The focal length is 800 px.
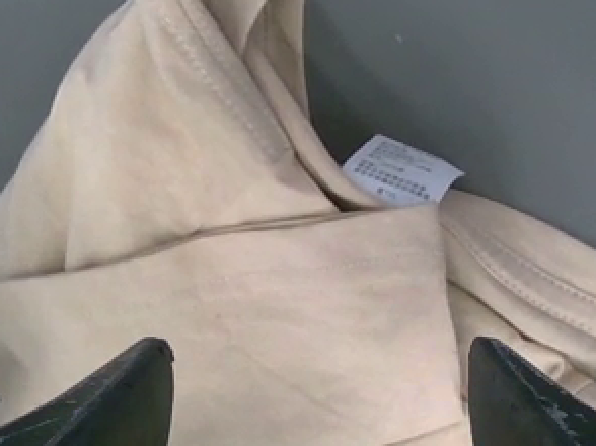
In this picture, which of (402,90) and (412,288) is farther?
(402,90)

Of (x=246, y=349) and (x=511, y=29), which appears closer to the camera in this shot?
(x=511, y=29)

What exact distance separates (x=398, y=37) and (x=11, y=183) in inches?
5.70

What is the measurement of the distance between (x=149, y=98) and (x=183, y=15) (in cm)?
2.6

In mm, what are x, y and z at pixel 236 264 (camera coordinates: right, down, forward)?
(-19, 13, 255)

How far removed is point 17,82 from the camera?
0.961 ft

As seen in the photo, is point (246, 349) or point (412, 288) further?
point (246, 349)

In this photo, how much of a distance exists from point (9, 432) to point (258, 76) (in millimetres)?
157

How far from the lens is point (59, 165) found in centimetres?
26.2

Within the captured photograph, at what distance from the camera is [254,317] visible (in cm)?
25.9

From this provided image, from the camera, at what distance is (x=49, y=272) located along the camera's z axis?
10.95 inches

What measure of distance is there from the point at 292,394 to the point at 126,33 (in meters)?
0.123

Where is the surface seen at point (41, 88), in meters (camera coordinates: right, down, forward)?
(-0.092, -0.048, 0.290)

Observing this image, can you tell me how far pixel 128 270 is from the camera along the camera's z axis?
0.259m

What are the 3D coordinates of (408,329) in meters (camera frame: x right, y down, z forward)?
(0.033, 0.031, 0.232)

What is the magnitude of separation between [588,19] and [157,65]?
12.5 centimetres

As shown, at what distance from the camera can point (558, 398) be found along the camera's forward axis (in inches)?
4.28

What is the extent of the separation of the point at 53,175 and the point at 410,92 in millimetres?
119

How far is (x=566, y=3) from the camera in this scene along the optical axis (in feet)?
0.753

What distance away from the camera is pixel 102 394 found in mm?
111

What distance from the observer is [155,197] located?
0.828ft
